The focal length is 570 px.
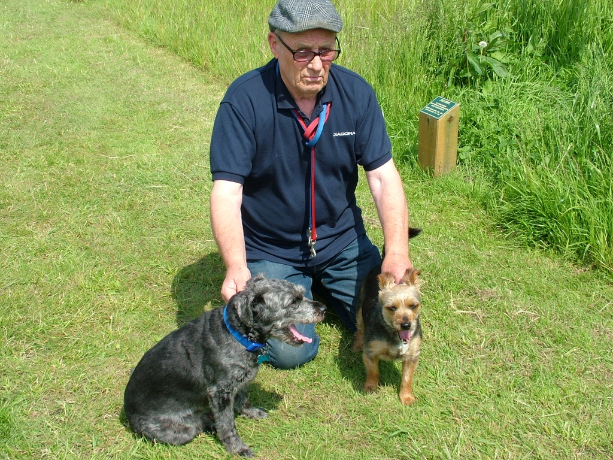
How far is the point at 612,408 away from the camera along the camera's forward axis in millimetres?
3697

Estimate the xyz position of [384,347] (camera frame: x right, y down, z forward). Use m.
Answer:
(0.51, 0.77, 3.74)

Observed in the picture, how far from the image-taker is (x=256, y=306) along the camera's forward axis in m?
3.18

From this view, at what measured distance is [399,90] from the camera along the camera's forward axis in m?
7.04

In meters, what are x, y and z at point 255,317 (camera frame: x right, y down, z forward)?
(-0.29, 0.49, 3.19)

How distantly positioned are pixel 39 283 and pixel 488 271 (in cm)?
391

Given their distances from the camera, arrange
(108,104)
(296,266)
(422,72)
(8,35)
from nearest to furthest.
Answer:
(296,266), (422,72), (108,104), (8,35)

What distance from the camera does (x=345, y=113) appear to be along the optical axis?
3930 millimetres

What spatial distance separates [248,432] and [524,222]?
10.7ft

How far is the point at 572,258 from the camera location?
505 cm

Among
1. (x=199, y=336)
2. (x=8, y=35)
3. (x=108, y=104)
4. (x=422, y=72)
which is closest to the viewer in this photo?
(x=199, y=336)

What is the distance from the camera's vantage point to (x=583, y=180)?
5.29m

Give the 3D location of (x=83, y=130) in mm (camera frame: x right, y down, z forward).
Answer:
(-3057, -1366, 7762)

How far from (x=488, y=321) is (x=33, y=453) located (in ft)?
10.9

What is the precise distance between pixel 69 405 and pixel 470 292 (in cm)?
319

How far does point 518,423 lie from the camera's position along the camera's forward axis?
3.63 metres

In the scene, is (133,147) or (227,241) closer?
(227,241)

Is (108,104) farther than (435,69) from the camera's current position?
Yes

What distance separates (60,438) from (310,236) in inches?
82.0

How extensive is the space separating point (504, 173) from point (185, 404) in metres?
4.01

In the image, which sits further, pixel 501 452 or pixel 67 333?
pixel 67 333

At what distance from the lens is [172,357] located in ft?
11.0

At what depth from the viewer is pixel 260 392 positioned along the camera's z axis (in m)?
3.97
